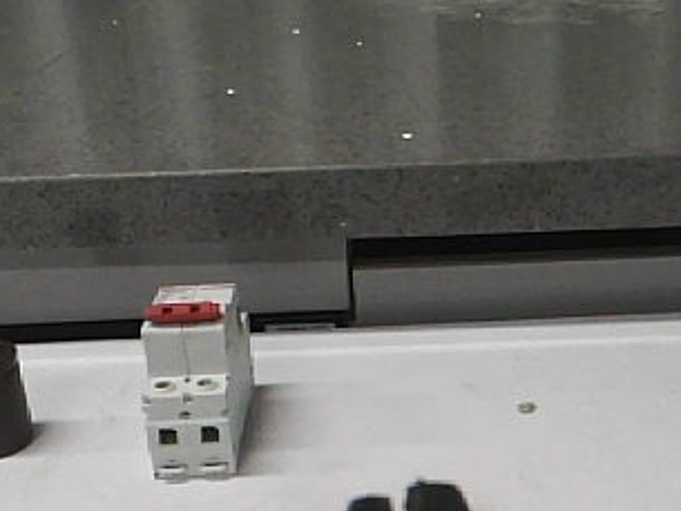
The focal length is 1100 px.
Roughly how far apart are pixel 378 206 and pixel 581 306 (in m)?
0.13

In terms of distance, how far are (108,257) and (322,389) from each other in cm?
13.7

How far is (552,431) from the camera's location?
49.3 centimetres

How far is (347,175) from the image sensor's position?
21.80 inches

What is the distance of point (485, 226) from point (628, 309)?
0.10 m

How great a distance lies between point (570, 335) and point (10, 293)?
0.988ft

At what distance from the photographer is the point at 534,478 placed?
462 millimetres

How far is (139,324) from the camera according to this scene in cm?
60.4

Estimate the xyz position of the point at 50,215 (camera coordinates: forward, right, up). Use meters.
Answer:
(0.566, -0.146, 0.020)

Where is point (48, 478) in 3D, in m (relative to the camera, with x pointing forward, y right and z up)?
(0.488, -0.128, -0.098)

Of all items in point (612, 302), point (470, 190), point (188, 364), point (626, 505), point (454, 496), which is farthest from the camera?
point (612, 302)

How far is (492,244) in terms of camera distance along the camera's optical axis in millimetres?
597

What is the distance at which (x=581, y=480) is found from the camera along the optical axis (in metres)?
0.46

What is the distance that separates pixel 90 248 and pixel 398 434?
0.644 ft

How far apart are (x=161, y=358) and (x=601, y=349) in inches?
8.98

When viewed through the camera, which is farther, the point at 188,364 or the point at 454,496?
the point at 188,364

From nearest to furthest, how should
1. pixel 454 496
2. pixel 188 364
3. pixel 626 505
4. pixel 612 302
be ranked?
pixel 454 496 < pixel 626 505 < pixel 188 364 < pixel 612 302

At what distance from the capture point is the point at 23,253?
584 millimetres

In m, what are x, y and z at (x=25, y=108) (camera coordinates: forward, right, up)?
(0.695, -0.194, 0.091)

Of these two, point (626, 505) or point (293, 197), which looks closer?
point (626, 505)

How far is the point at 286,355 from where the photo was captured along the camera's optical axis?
0.58 m

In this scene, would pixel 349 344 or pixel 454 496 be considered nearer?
pixel 454 496

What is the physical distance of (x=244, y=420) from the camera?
504 mm
